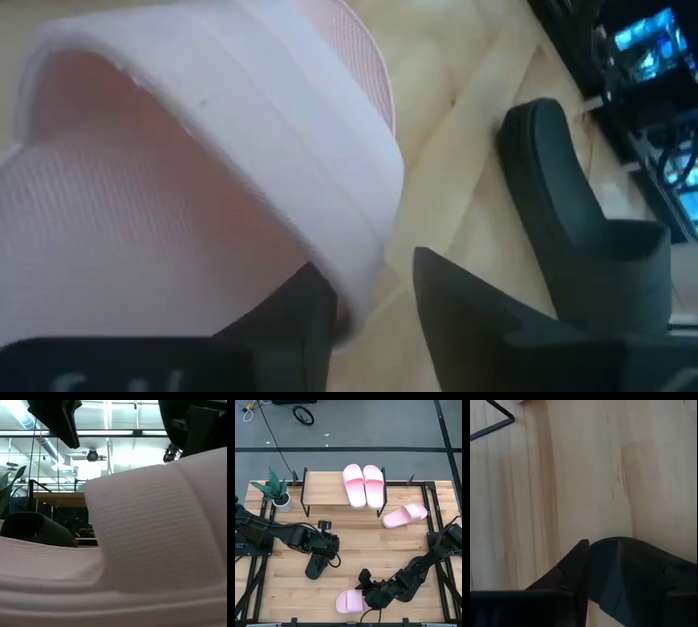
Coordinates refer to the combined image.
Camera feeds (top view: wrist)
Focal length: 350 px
Operator: Looking at the gripper, is the wide strap near (326, 235) off to its left or its right? Reply in plain English.
Robot: From what I can see, left.
